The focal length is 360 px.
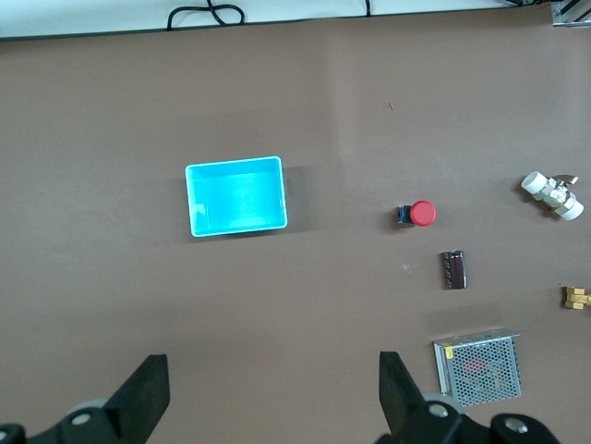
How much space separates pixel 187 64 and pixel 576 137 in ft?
2.227

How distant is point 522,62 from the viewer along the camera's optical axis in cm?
61.3

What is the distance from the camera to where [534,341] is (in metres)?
0.603

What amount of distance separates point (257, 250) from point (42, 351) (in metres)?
0.397

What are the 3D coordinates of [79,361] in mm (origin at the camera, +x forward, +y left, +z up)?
(593, 366, -226)

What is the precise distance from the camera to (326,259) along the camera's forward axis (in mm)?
603

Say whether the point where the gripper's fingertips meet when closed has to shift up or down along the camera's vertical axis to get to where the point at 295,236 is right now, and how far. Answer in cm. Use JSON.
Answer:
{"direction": "up", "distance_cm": 4.5}

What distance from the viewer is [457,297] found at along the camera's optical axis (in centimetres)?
60.4

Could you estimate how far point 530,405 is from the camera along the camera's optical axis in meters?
0.600

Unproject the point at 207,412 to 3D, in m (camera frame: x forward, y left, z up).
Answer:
(0.593, 0.152, -0.310)

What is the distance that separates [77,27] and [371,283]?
0.664 meters

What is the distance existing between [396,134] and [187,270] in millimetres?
421

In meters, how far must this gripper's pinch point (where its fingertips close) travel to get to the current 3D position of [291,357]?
0.461

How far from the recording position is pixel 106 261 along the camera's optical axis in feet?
1.960

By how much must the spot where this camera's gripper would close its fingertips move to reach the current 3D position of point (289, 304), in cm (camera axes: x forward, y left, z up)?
(43.5, 0.5, -6.9)

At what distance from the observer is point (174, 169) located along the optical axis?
60.3 cm

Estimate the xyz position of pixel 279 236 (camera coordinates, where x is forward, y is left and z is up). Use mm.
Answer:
(602, 32, -17)

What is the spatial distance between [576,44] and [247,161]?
0.602m

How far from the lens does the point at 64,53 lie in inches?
23.80

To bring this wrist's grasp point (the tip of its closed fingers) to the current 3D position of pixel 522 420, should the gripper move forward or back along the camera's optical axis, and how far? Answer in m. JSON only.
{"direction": "back", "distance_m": 0.069}

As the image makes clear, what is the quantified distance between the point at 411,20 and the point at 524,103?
0.789 feet

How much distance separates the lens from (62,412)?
0.589 m
